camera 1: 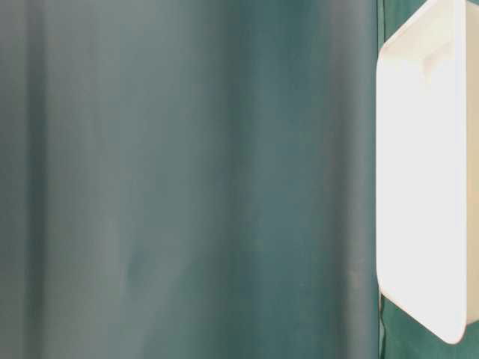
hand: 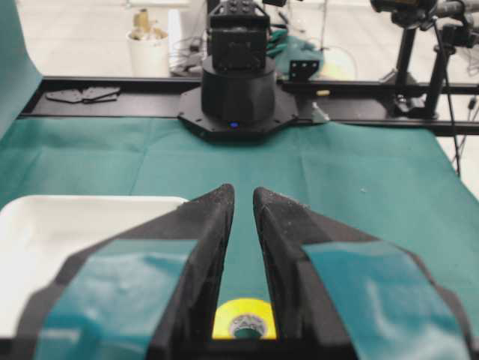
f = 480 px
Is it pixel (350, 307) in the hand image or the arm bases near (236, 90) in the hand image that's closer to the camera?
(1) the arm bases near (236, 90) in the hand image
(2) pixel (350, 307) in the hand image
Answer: 2
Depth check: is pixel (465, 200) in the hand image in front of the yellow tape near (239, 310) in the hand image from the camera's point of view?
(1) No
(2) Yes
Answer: 1
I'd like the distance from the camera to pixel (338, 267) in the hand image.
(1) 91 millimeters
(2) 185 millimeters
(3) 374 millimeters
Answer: 1
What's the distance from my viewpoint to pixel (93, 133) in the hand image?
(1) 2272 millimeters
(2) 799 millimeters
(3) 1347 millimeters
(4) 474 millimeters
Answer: 2
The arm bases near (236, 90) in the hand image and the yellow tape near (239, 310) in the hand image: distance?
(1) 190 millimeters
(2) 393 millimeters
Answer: 2
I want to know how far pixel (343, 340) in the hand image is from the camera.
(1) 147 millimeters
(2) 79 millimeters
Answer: 2
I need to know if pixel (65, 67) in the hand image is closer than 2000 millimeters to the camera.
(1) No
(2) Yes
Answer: 1
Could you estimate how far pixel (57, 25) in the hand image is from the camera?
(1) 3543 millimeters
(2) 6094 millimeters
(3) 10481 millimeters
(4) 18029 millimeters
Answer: 1
